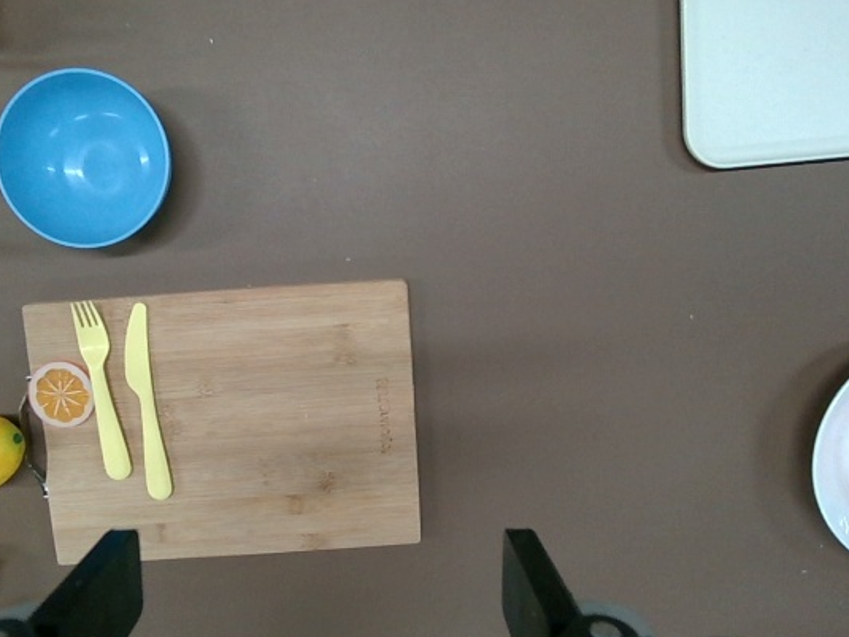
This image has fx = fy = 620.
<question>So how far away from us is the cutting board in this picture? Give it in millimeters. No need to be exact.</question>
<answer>The cutting board sits about 536 millimeters away.</answer>
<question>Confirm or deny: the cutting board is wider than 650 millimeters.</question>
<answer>No.</answer>
